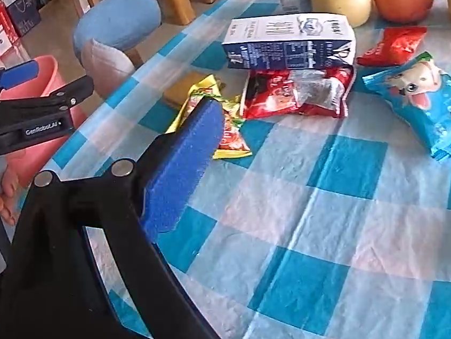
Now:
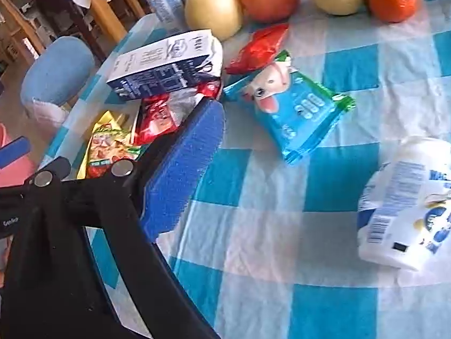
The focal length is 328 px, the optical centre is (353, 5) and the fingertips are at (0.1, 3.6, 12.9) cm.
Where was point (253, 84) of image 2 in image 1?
[404, 78]
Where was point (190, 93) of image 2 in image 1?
[317, 75]
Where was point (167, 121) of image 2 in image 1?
[288, 100]
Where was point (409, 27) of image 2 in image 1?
out of view
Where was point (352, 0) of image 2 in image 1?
out of view
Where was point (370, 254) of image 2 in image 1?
out of view
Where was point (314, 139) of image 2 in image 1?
out of view
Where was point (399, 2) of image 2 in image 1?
out of view
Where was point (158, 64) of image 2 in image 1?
[290, 38]
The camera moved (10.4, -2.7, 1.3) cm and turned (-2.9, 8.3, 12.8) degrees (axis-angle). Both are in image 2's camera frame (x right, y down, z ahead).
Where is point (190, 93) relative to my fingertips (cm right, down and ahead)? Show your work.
In image 1: (317, 75)
Lens distortion: too large to triangulate
Estimated depth ≈ 30.5 cm
Right of the camera ≈ -17.2 cm
Down from the camera ≈ 9.2 cm
Offset = (right, down, depth) − fingertips = (-17.2, 9.2, 30.5) − (0.1, 3.6, 12.9) = (-17.3, 5.6, 17.6) cm
If I closed now, would that point be between the fingertips? no
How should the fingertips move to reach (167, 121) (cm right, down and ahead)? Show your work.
In image 1: (288, 100)
Lens distortion: too large to triangulate
Estimated depth ≈ 27.7 cm
Right of the camera ≈ -18.9 cm
Down from the camera ≈ 11.7 cm
Offset = (right, down, depth) − fingertips = (-18.9, 11.7, 27.7) − (0.1, 3.6, 12.9) = (-19.0, 8.1, 14.8) cm
If I closed now, would that point be between the fingertips? no
